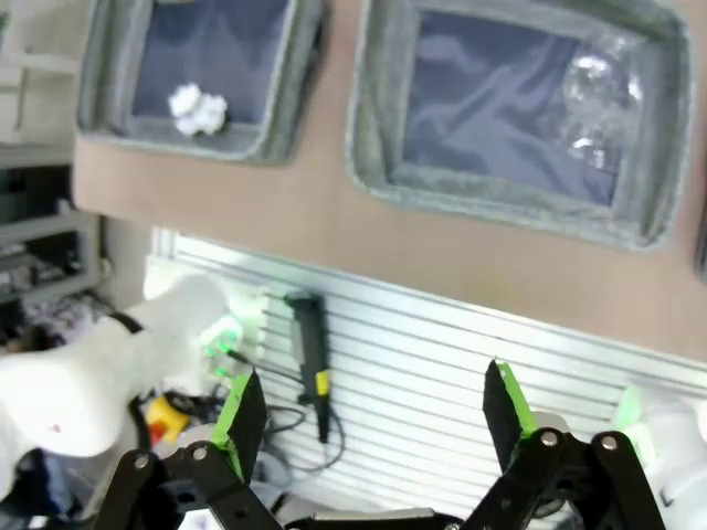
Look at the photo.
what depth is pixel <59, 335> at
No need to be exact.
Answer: 1936 millimetres
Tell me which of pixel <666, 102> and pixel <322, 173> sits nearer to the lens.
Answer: pixel <666, 102>
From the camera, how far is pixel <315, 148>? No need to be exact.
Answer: 403 millimetres
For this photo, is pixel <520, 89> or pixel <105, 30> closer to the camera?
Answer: pixel <520, 89>
